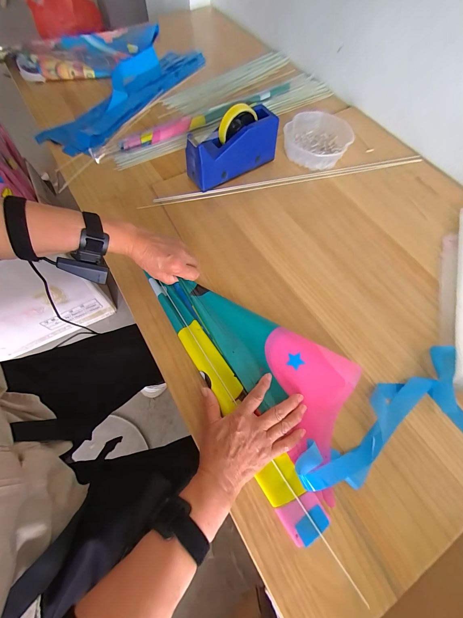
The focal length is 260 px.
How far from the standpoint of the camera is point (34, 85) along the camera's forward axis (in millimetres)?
788

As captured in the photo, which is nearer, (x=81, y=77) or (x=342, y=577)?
(x=342, y=577)

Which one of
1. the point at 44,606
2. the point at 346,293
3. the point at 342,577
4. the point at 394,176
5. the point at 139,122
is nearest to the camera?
the point at 44,606

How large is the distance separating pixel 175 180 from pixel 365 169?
0.455 m

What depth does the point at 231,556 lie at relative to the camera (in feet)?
2.339

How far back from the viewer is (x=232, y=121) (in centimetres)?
52.3

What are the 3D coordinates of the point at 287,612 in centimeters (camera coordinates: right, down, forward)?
(6.5, 35.2, 30.1)

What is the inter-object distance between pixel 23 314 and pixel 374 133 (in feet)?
3.695

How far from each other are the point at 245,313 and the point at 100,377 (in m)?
0.266

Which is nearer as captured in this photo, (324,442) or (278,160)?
(324,442)

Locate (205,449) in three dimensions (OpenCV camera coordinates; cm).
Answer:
(-3.4, 17.9, 33.0)

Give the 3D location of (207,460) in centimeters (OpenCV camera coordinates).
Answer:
(-3.0, 18.6, 31.7)

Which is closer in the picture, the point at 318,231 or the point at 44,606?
the point at 44,606

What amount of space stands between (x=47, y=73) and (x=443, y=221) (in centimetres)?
116.4

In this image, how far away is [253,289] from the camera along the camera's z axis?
0.469m

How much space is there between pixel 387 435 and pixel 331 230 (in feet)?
1.258

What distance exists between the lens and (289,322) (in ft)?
1.494

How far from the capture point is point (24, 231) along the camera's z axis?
0.332 metres

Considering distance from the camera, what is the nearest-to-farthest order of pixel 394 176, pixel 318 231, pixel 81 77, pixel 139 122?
1. pixel 318 231
2. pixel 394 176
3. pixel 139 122
4. pixel 81 77

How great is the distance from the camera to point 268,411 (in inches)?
14.57

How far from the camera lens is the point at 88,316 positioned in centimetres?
97.2

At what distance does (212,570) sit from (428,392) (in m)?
0.742

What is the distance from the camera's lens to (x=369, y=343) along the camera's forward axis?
0.441 metres
